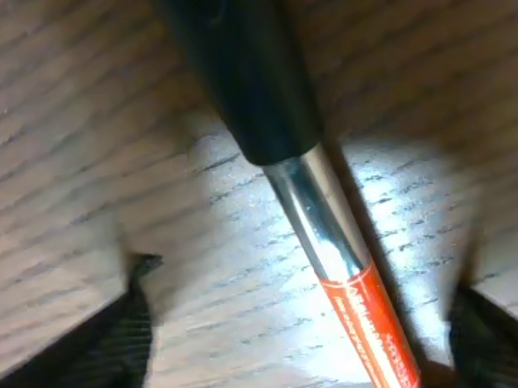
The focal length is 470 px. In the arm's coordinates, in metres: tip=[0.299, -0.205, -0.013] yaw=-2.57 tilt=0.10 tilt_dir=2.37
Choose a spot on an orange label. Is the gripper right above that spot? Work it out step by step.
Orange label: at (370, 330)
Spot straight below the gripper: (295, 315)
Offset right in the image ≈ 0.015 m
Offset up in the image ≈ 0.006 m, ignoring height (the point only appears below the landing spot because of the viewpoint)
Image right, in the arm's axes = (cos(yaw), sin(yaw)) = (cos(-2.57), sin(-2.57)) = (-0.841, -0.541)
Image up, in the arm's axes = (-sin(yaw), cos(yaw)) = (0.541, -0.841)
Move = offset right × image right + offset up × image up = 0.015 × (-0.841, -0.541) + 0.006 × (0.541, -0.841) = (-0.009, -0.013) m
Target = tip + move = (0.299, -0.205) + (-0.009, -0.013) = (0.290, -0.218) m
Distance to move = √((-0.009)² + (-0.013)²) = 0.016 m
Lined up (within 0.02 m)? 0.016 < 0.02, so yes
